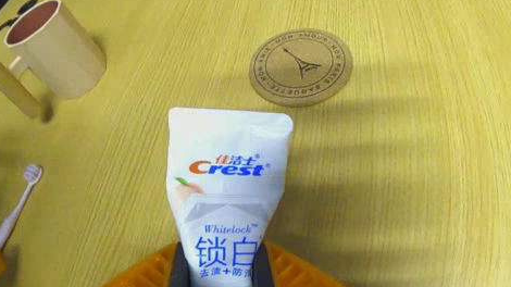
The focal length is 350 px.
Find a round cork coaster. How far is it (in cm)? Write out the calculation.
Location: (299, 67)
Edge pixels: (250, 67), (351, 67)
Size in the image = 351 - 250 = 101 px
Real size ≈ 9.6 cm
Distance = focal length * real size / size in the image = 350 * 9.6 / 101 = 33.3 cm
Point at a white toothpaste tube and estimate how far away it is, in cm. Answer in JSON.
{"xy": [227, 144], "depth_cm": 12.8}
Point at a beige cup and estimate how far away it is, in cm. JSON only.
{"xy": [53, 46], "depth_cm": 34.0}
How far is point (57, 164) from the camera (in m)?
0.334
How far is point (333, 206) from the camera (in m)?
0.228
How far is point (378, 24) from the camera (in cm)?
32.1
